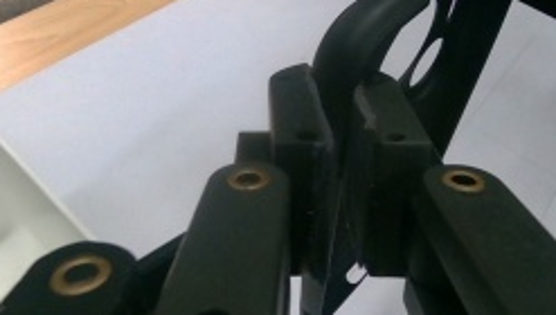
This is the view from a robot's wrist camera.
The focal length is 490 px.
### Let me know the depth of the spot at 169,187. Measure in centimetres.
35.8 cm.

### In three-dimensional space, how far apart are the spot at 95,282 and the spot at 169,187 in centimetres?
30.0 cm.

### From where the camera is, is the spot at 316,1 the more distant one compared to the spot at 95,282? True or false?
True.

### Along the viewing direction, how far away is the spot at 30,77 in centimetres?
40.9 cm.

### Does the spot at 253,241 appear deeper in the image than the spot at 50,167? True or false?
False.

